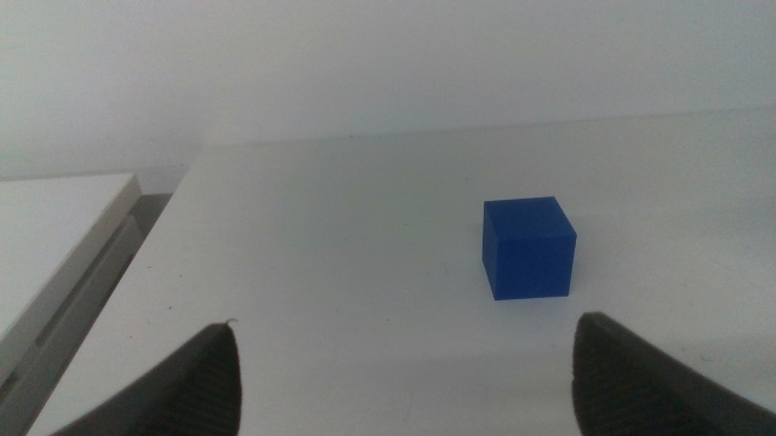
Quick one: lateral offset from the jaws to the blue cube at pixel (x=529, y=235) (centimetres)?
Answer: Right by 8.6 cm.
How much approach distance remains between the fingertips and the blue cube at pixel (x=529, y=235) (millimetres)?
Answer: Roughly 222 mm.
